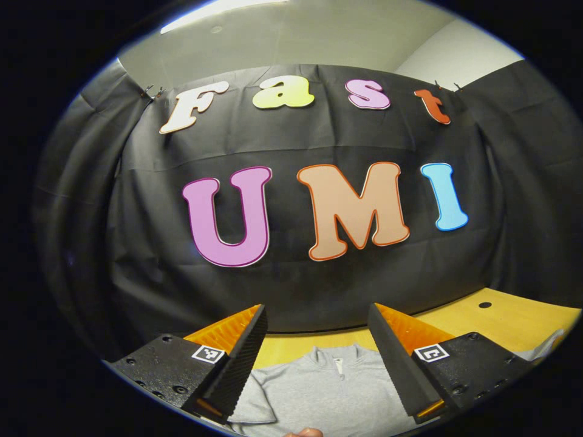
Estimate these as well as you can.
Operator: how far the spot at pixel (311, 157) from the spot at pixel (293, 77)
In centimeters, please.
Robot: 49.4 cm
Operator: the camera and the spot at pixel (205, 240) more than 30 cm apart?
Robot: Yes
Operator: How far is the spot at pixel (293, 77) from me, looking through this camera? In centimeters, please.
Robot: 65.0 cm
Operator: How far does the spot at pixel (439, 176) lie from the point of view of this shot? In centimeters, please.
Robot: 56.5 cm
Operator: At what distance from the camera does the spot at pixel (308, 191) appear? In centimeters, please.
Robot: 58.1 cm
